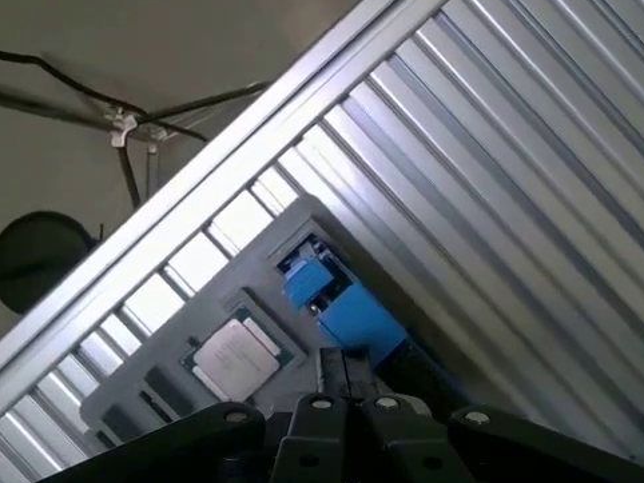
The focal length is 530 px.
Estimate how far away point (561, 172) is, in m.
0.340
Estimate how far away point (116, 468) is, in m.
0.090
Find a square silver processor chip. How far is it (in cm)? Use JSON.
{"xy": [234, 360], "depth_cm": 32.3}
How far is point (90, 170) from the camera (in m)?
1.126
